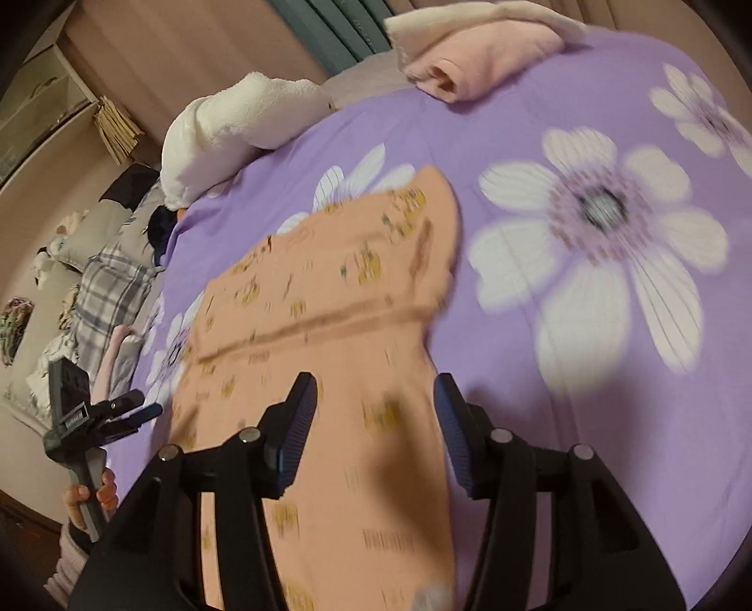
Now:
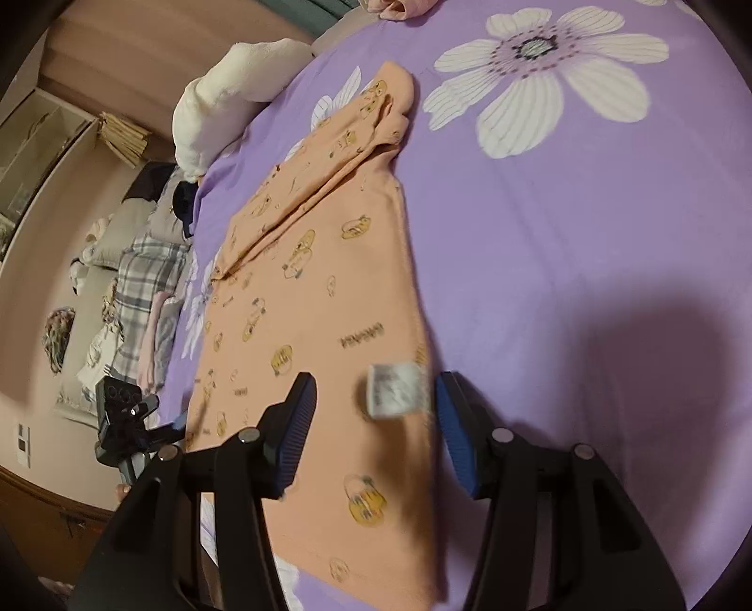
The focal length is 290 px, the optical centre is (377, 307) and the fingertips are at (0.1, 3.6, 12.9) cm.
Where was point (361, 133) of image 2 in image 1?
[391, 269]
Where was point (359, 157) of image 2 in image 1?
[389, 311]
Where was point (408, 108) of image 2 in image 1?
[454, 258]
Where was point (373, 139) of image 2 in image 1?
[412, 297]
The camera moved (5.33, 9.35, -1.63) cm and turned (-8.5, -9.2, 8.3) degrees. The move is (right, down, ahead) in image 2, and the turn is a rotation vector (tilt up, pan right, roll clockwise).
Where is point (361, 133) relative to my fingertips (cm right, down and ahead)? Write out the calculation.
Match in image 1: (391, 269)
Lens distortion: too large to triangulate
Estimated depth ≈ 23.4 cm
Right of the camera ≈ -1.5 cm
Down from the camera ≈ -16.2 cm
Offset = (right, down, depth) - fingertips = (-1.5, -16.2, 23.4) - (0.1, 3.6, 12.9) = (-1.6, -19.8, 10.5) cm
If I closed now, would that point be between the fingertips? no
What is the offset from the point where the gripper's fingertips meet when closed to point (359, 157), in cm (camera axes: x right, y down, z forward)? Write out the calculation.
Match in image 1: (389, 311)
Lens distortion: too large to triangulate
Estimated depth ≈ 21.9 cm
Right of the camera ≈ -1.5 cm
Down from the camera ≈ -12.6 cm
Offset = (right, down, depth) - fingertips = (-1.5, -12.6, 21.9) - (0.1, 3.6, 12.9) = (-1.6, -16.2, 9.0) cm
If I closed now, would that point be between the fingertips? no
